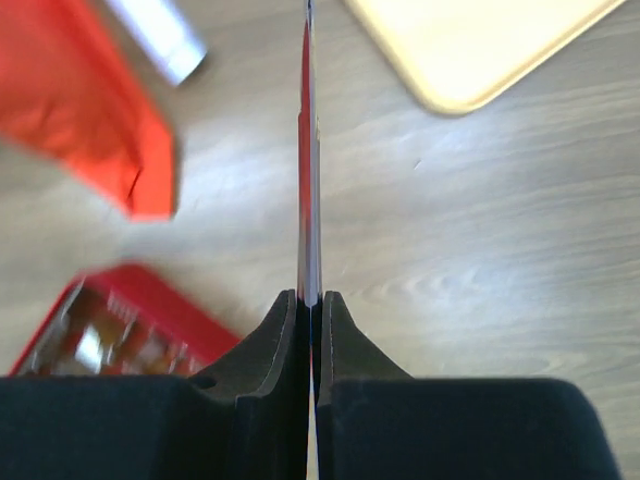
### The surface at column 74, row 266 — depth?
35.8 cm.

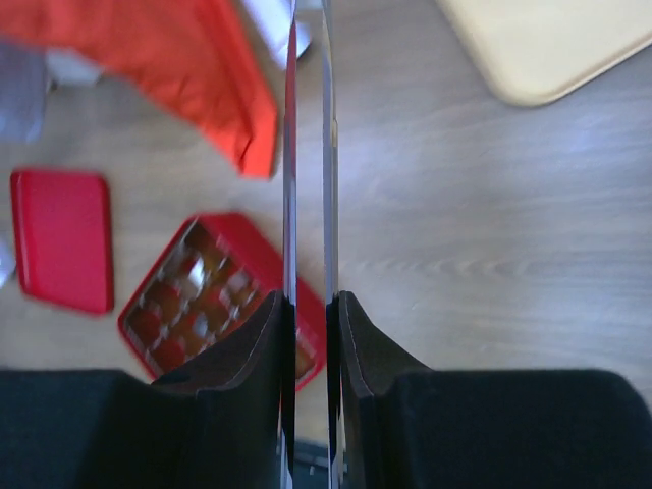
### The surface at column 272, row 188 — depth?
39.1 cm.

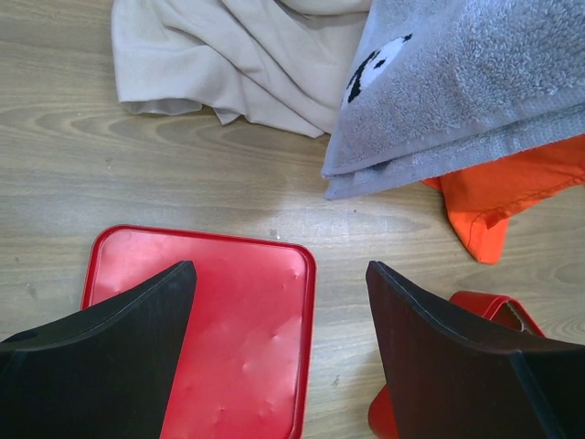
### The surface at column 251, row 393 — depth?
30.9 cm.

